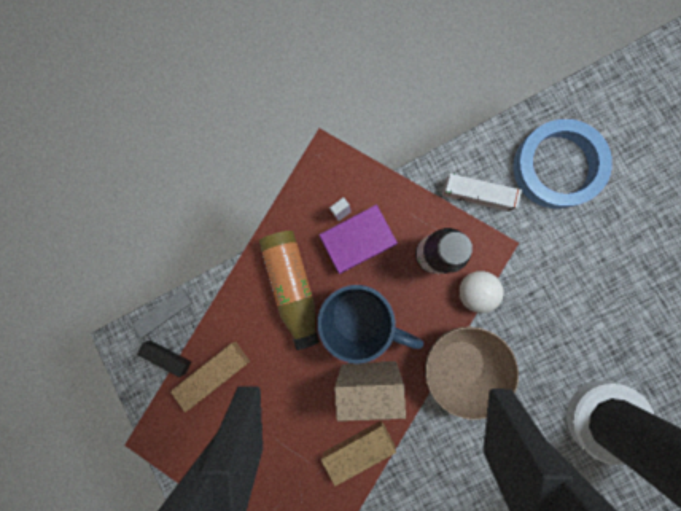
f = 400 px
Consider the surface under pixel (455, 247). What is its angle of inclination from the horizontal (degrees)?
0
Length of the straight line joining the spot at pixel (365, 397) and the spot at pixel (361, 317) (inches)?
5
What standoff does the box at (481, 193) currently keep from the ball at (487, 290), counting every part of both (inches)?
3
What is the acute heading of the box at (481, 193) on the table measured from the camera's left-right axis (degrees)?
14
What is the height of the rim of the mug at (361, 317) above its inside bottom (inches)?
3
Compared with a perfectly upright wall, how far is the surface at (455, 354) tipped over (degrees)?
89
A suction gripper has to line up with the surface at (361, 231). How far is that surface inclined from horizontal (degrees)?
0
